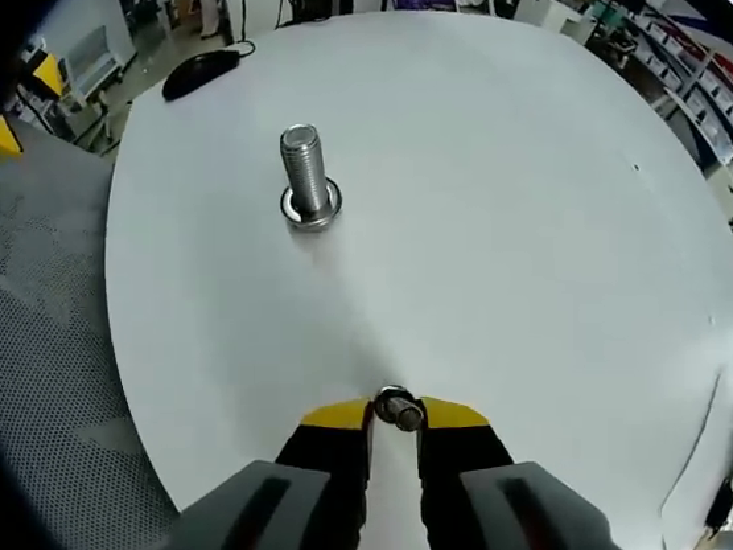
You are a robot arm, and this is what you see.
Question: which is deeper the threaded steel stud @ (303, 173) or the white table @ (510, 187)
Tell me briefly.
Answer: That's the white table.

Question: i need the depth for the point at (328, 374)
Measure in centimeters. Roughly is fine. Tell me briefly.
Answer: Its depth is about 14 centimetres.

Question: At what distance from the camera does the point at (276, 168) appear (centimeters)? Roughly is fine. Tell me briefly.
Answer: The point at (276, 168) sits about 19 centimetres away.

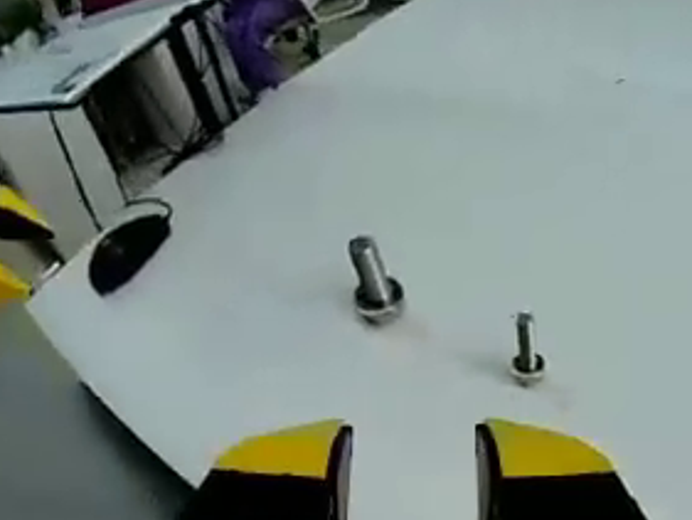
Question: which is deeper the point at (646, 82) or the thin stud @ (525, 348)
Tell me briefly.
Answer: That's the point at (646, 82).

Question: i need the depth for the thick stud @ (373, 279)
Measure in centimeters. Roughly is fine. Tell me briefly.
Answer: Its depth is about 36 centimetres.

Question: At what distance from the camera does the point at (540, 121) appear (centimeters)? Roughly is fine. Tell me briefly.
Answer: The point at (540, 121) sits about 52 centimetres away.

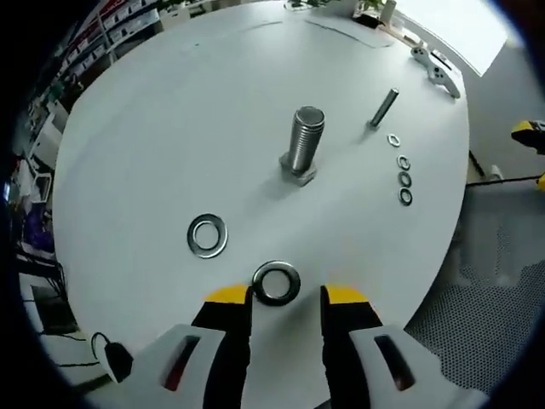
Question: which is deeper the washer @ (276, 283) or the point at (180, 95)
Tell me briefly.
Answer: That's the point at (180, 95).

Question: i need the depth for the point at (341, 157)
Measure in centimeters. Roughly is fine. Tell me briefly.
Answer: Its depth is about 17 centimetres.

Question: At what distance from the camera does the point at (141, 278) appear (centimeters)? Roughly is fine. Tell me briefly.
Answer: The point at (141, 278) sits about 12 centimetres away.

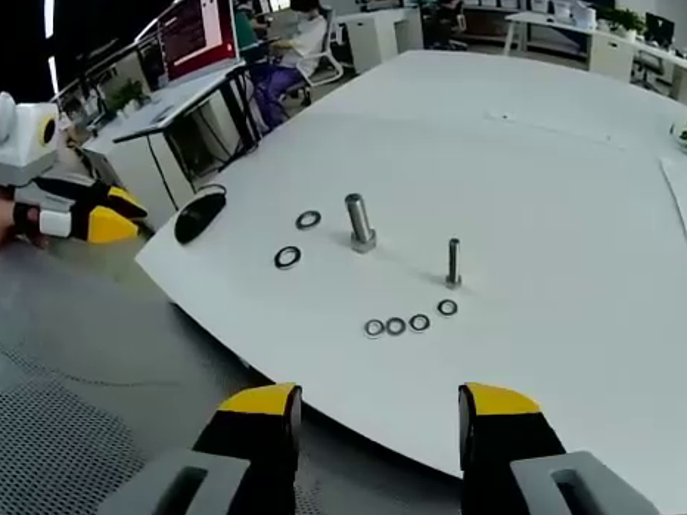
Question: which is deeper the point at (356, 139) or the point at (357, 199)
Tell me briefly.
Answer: That's the point at (356, 139).

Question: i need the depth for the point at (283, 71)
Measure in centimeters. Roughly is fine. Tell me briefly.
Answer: Its depth is about 212 centimetres.

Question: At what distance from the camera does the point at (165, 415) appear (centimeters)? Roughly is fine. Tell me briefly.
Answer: The point at (165, 415) sits about 28 centimetres away.

